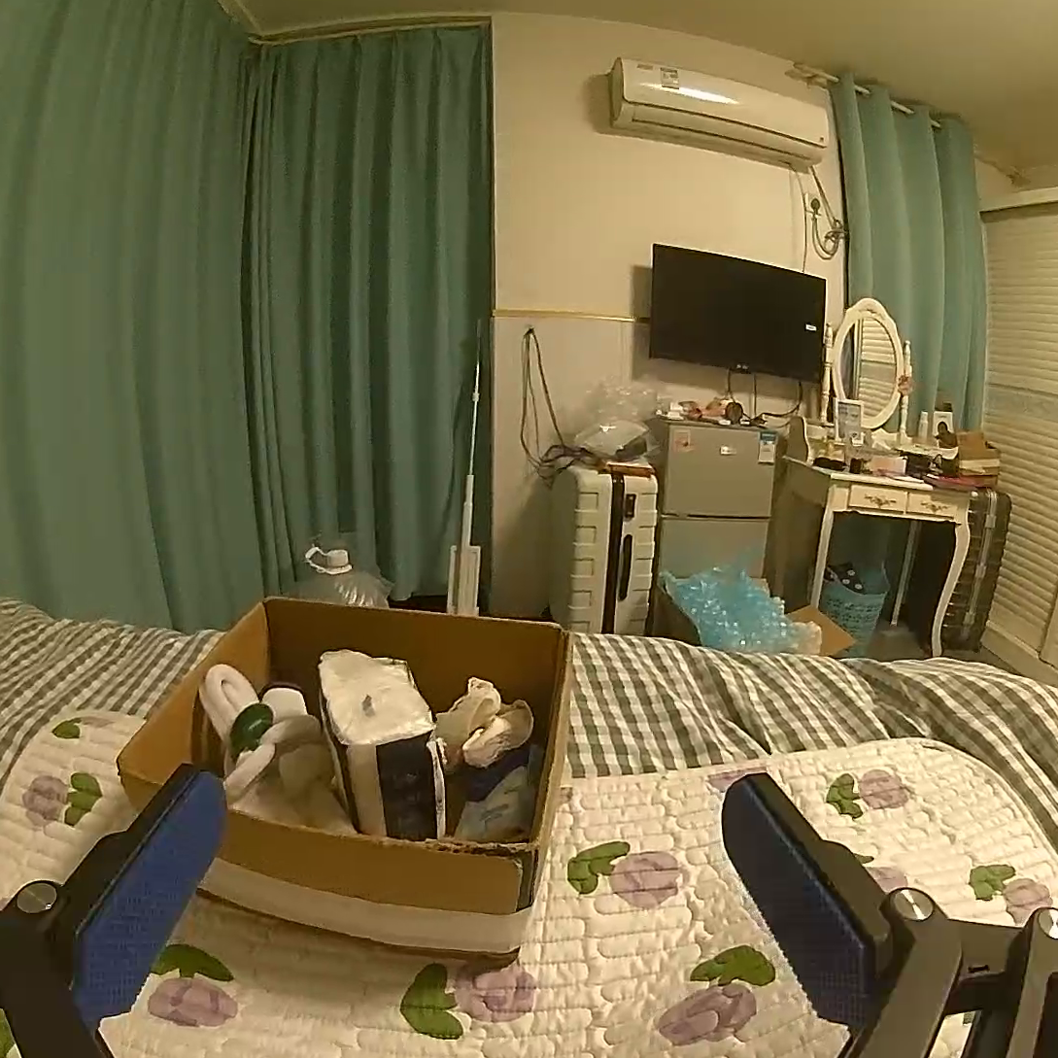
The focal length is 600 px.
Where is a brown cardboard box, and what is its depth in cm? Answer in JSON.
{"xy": [381, 870], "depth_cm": 24.4}
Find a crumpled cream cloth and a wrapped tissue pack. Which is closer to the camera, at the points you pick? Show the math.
Crumpled cream cloth: at (483, 720), depth ≈ 37.4 cm
Wrapped tissue pack: at (381, 734), depth ≈ 28.1 cm
Compare the depths: 28.1 < 37.4
Answer: wrapped tissue pack
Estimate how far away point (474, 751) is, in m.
0.361
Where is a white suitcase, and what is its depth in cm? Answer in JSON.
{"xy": [609, 550], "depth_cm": 183.0}
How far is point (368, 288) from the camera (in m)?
1.983
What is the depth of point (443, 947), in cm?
27.5
